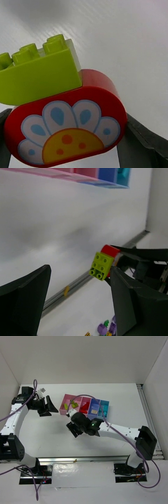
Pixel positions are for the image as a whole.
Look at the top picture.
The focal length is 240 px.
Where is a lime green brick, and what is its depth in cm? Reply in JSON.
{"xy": [29, 71], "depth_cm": 10.9}
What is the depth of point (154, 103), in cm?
29.2
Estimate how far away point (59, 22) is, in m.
0.28
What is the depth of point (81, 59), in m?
0.29
